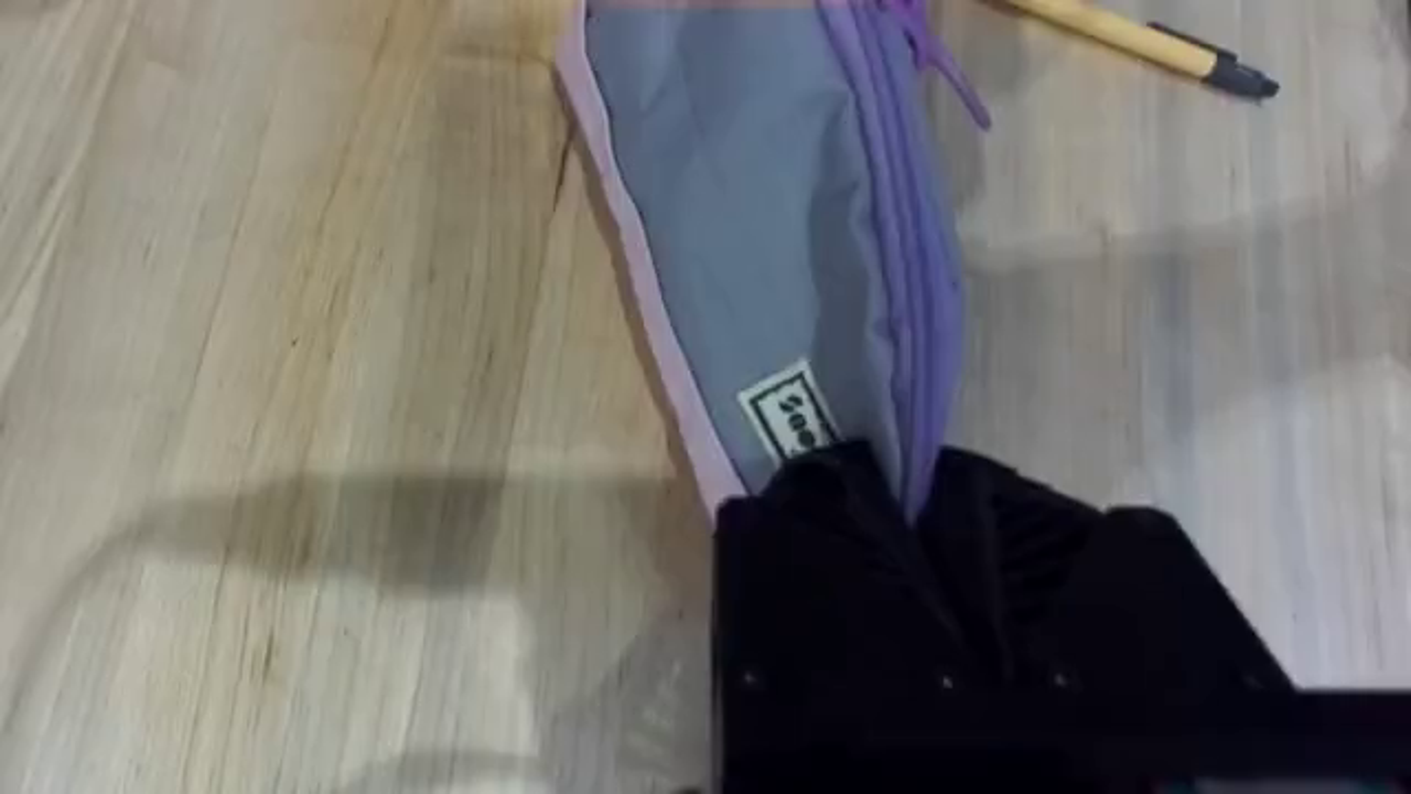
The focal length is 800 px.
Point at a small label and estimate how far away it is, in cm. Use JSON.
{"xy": [785, 409], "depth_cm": 20.1}
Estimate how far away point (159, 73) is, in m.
0.25
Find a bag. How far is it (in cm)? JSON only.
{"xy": [746, 100], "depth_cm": 19.7}
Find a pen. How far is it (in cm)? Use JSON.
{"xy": [1154, 43], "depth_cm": 33.7}
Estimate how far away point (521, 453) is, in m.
0.25
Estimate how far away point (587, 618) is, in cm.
24.5
